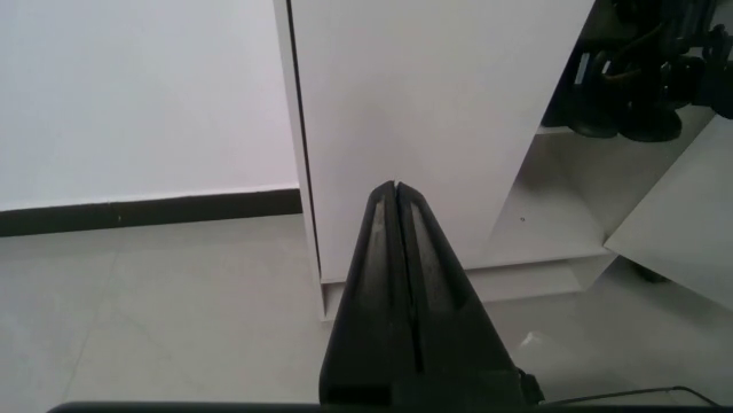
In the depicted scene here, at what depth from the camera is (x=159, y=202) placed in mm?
676

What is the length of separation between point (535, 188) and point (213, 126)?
0.553 meters

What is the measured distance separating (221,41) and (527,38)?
0.403m

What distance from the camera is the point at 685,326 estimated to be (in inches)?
25.52

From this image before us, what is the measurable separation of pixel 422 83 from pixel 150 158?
0.510 metres

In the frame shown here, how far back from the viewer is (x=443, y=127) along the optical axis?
0.352 metres

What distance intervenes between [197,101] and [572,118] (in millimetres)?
514

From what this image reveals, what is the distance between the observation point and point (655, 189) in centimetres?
48.7

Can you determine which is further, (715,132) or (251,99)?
(251,99)

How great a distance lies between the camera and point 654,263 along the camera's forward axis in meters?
0.523

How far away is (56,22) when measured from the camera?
1.544 ft

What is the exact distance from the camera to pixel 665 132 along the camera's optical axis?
379 mm

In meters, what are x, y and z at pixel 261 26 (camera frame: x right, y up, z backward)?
(-0.139, 0.249, -0.504)

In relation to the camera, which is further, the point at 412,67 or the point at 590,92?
the point at 590,92

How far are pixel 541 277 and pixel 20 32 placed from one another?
2.867 ft

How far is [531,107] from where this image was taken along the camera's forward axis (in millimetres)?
348

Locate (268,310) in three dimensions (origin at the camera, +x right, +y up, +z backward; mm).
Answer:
(-160, -169, -626)

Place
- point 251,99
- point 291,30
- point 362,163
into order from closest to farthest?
1. point 291,30
2. point 362,163
3. point 251,99

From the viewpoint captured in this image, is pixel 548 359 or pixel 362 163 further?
pixel 548 359

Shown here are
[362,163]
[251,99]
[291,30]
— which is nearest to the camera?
[291,30]

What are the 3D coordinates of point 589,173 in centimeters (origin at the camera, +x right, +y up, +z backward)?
(37.8, 6.0, -61.3)

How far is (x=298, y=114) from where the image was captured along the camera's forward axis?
1.032 feet

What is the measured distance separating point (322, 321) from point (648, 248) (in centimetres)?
50.5
